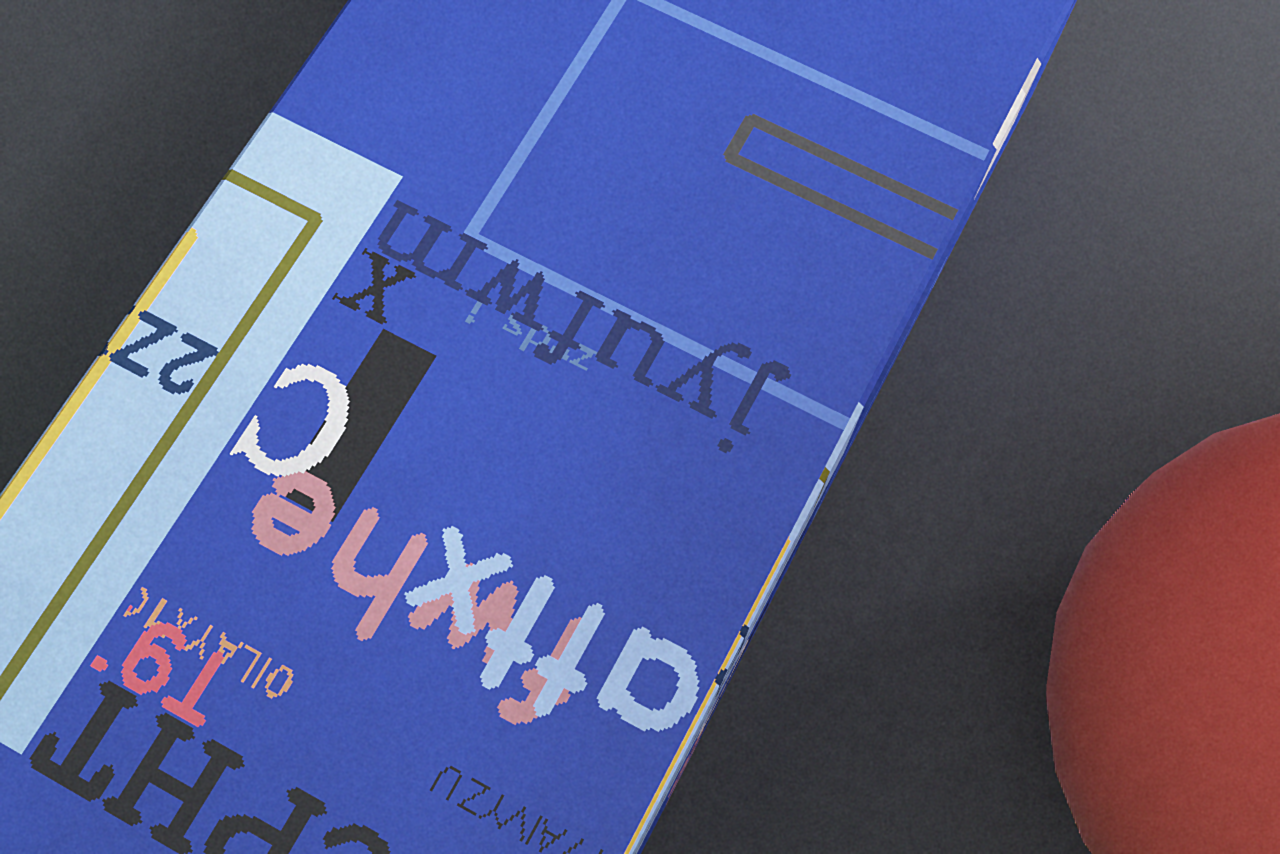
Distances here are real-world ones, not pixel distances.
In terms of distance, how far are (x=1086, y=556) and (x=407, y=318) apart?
0.295ft

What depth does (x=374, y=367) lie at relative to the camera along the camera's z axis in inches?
7.53

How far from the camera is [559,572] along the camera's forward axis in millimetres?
183

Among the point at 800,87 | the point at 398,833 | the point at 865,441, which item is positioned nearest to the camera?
the point at 398,833

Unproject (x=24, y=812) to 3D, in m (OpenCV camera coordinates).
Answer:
(-0.069, 0.043, 0.173)

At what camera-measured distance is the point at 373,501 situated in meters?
0.186

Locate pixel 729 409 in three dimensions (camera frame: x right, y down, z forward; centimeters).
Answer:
(1.1, -0.2, 19.0)

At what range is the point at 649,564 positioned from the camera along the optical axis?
0.183 metres

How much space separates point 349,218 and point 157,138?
68 mm

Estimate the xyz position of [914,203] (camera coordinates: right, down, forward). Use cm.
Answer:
(3.5, -2.9, 20.0)

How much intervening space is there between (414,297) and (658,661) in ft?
0.181

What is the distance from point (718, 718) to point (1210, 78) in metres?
0.134

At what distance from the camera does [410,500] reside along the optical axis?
186 mm

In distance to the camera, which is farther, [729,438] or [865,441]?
[865,441]

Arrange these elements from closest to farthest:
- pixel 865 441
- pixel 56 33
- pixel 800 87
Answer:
pixel 800 87 < pixel 865 441 < pixel 56 33

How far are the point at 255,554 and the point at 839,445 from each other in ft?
0.234

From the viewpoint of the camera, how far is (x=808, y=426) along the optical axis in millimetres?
189

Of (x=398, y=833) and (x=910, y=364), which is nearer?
(x=398, y=833)

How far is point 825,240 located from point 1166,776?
77mm

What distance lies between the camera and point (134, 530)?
18.4 centimetres

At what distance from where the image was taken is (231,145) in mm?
248

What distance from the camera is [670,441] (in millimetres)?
189
